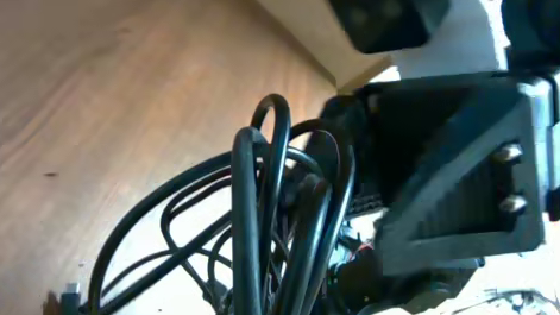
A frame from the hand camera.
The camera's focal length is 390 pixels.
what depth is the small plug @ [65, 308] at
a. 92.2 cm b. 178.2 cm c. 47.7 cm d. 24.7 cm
d
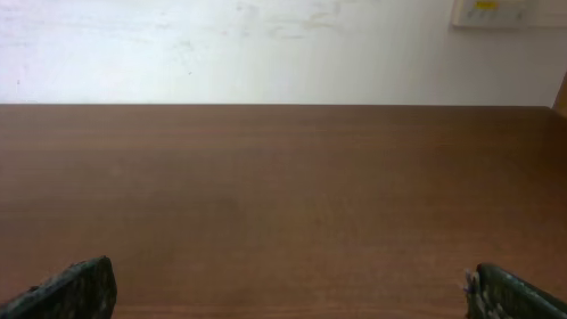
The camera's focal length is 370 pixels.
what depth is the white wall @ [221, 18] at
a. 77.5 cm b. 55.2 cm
b
